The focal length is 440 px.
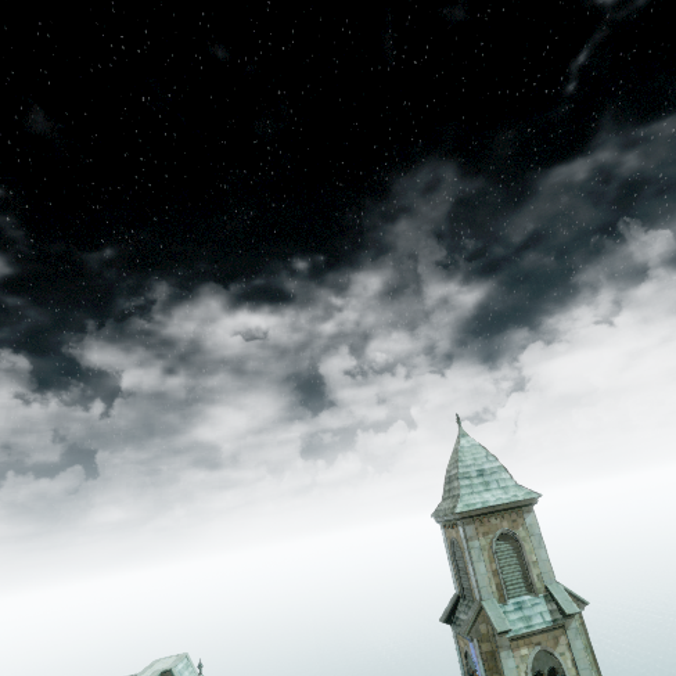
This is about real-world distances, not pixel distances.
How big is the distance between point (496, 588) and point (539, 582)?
8.90ft

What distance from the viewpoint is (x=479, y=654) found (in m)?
23.6

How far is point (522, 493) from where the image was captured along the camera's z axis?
27.3 metres

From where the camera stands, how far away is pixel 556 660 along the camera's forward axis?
2303cm

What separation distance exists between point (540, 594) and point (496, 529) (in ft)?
13.6

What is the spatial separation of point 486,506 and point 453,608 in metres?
7.67

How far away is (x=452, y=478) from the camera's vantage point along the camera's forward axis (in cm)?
2977

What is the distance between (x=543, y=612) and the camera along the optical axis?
24.1 metres

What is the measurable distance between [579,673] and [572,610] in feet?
10.0

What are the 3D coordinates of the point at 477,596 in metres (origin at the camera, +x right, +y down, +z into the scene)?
(8.37, 16.42, 25.28)

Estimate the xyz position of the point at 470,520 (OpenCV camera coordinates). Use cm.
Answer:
(836, 1251, 2668)

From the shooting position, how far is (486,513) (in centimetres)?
2671

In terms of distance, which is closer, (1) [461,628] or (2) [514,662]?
(2) [514,662]

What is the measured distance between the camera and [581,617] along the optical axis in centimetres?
2454

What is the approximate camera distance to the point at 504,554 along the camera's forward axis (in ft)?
85.0

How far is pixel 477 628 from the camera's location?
24.2m

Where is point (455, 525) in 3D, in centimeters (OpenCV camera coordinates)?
(777, 1345, 2798)

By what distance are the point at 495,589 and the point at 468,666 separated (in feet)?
18.5

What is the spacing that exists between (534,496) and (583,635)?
303 inches
